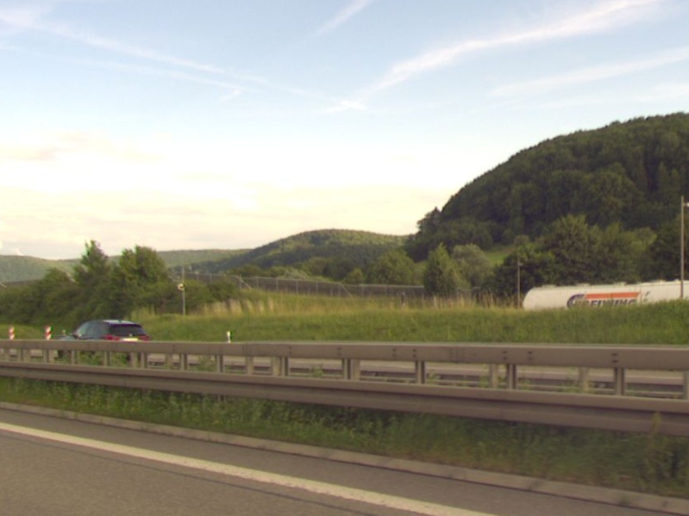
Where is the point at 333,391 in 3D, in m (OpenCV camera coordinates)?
(-0.11, 1.57, 10.43)

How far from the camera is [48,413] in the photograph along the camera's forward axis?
15275 millimetres

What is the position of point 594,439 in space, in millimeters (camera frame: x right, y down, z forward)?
(2350, 1656, 7761)

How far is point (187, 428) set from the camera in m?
12.1

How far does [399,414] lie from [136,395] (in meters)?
6.25

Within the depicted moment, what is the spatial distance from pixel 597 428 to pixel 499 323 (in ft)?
94.2

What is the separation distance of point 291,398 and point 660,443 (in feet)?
17.2

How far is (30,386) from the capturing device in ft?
58.3

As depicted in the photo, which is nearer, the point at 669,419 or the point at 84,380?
the point at 669,419

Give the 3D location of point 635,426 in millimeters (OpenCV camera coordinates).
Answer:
(2487, 1395, 7006)

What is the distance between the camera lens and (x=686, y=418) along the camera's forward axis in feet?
22.0

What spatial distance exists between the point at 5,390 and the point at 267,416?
8.45 m

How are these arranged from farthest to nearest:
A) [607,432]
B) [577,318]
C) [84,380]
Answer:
[577,318], [84,380], [607,432]

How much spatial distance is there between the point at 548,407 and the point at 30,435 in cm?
791

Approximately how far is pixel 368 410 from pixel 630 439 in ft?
11.6

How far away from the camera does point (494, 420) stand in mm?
8725

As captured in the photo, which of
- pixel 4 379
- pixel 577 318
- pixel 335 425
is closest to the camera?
pixel 335 425

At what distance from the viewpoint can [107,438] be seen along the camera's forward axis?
12.0m

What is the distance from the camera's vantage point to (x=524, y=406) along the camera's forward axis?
26.4 feet

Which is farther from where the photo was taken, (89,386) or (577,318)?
(577,318)

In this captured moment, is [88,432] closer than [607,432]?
No

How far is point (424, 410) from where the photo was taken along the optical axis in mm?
9062

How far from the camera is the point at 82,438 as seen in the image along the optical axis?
39.1 feet
